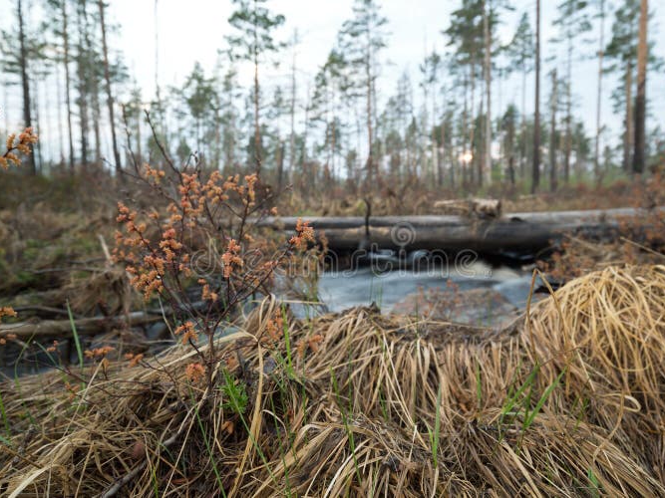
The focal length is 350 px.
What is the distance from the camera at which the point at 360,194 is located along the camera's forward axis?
10817mm

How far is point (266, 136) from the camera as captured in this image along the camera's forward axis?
135 feet

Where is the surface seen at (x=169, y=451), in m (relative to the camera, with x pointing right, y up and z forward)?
(-0.55, -0.68, 1.20)

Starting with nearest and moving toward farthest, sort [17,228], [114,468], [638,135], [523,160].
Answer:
[114,468], [17,228], [638,135], [523,160]

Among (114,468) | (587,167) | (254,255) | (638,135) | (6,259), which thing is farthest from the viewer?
(587,167)

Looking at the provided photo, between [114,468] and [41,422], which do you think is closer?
[114,468]

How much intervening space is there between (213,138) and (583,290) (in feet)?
151

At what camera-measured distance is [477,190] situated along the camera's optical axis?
753 inches

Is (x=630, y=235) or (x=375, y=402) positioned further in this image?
(x=630, y=235)

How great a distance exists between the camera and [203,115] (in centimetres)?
3717

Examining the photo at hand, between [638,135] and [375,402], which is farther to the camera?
[638,135]

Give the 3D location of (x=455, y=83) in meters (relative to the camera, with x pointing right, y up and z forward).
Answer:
(11.29, 15.23, 31.98)

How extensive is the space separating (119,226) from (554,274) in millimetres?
7020

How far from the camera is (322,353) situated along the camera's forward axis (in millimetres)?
1783

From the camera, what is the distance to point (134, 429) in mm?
1217

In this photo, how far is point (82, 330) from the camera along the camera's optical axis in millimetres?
2608

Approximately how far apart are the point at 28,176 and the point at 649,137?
5970 centimetres

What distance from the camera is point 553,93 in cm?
3322

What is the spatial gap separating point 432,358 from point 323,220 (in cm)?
515

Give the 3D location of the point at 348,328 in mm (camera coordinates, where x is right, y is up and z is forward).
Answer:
(90, -434, 1920)

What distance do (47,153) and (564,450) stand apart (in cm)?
4745

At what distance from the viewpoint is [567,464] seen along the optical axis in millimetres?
1144

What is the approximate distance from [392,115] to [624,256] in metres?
44.0
